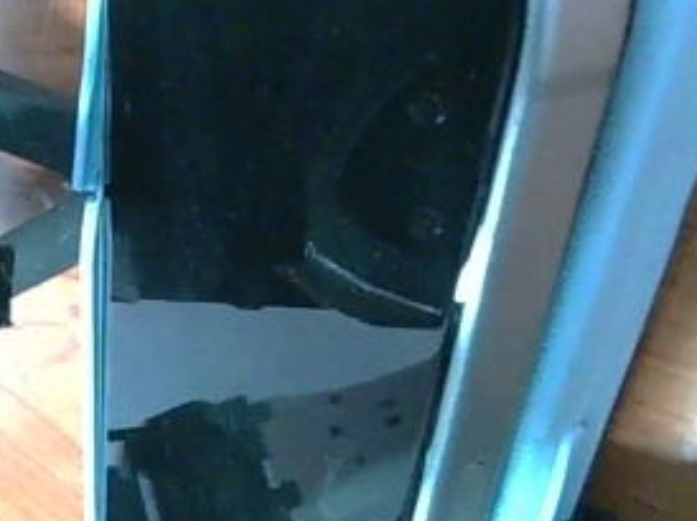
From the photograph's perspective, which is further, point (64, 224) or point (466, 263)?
point (64, 224)

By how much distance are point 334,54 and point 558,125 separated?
21mm

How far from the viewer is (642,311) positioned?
8.5 cm

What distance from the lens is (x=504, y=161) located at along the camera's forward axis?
73mm

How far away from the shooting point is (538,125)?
0.234ft

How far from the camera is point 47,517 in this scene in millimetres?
218

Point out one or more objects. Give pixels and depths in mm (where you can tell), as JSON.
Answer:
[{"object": "case", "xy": [649, 52], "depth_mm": 70}, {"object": "phone", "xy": [293, 100]}]

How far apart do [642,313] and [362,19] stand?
0.032 metres

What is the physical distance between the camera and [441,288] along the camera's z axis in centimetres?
8.0

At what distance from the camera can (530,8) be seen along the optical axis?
6.8 cm

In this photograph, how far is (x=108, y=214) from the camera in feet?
0.394

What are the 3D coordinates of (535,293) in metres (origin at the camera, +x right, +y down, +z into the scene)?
(0.014, 0.002, 0.080)

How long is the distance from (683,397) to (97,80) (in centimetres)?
7.0

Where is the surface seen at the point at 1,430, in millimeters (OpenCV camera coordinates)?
(-82, 41, 228)

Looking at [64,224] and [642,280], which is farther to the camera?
[64,224]

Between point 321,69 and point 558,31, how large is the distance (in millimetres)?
23

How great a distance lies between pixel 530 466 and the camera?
0.089 m
